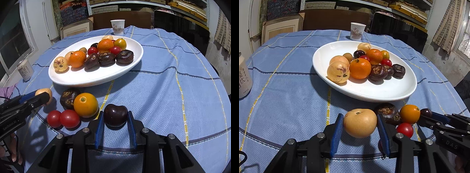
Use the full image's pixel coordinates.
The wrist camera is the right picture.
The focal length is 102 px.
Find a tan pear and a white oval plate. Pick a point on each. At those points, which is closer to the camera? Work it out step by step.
Tan pear: at (360, 123), depth ~ 10.3 cm
White oval plate: at (378, 93), depth ~ 19.6 cm
Compare the depths: 10.3 < 19.6
Closer: tan pear
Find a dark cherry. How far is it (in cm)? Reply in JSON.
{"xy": [426, 112], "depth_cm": 16.1}
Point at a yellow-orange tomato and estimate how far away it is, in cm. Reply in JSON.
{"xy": [410, 114], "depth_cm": 14.7}
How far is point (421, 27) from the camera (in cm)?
115.9
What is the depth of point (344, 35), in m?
0.467
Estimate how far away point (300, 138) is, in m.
0.112
